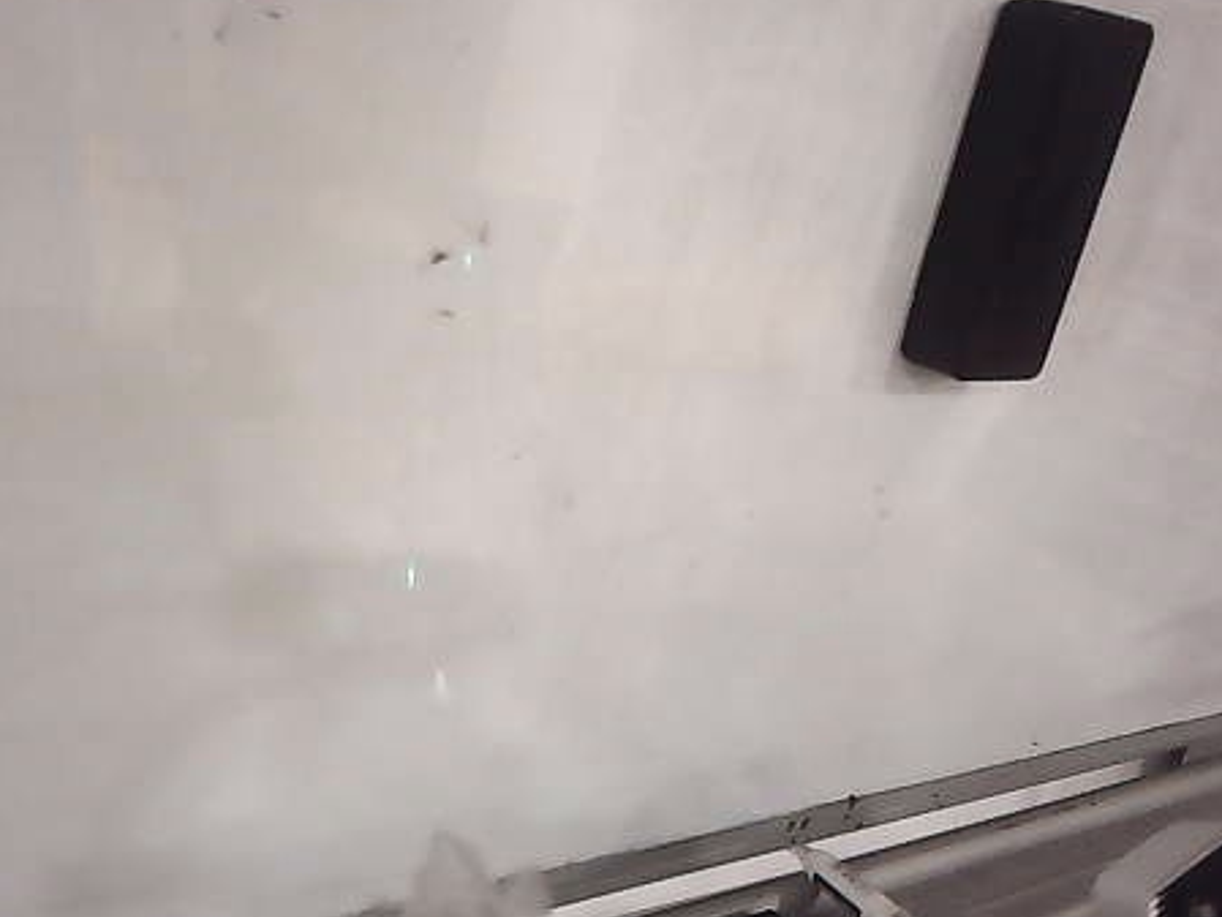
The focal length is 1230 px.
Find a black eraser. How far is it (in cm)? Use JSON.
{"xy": [1030, 191], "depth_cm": 41.1}
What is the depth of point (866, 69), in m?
0.382
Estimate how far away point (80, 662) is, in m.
0.319
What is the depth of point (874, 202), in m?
0.408
